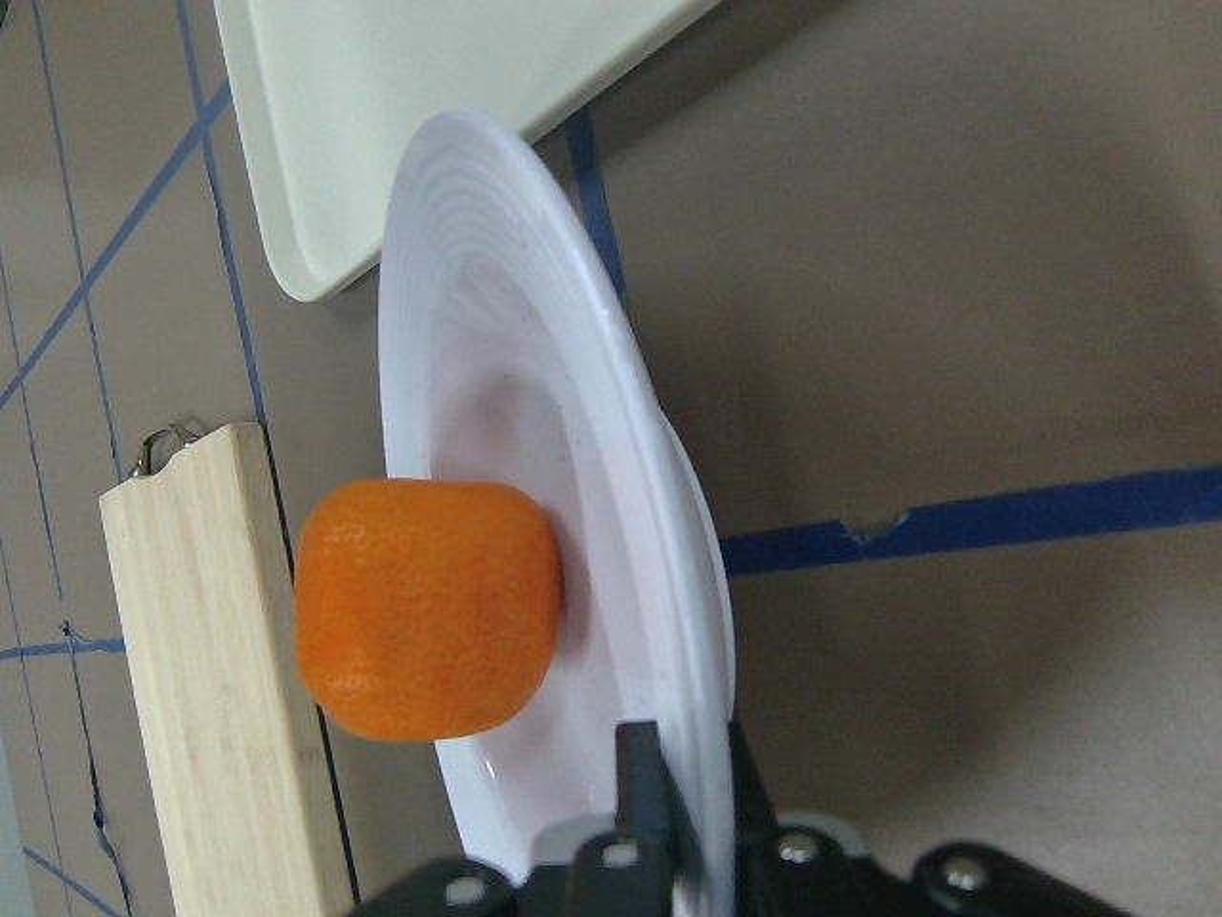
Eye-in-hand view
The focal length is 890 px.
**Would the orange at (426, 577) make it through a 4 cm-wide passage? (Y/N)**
N

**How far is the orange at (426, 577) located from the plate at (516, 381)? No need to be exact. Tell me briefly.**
Just about 5 cm.

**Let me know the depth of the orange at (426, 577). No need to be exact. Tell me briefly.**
The camera is 21 cm from the orange at (426, 577).

